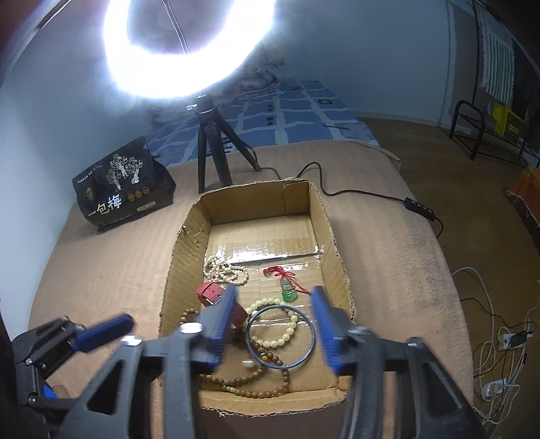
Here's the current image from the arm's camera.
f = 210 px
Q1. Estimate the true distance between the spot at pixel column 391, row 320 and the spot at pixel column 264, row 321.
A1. 0.150 metres

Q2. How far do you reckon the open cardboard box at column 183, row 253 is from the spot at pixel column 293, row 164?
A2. 0.289 metres

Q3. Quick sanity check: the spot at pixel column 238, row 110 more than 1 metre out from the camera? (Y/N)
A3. N

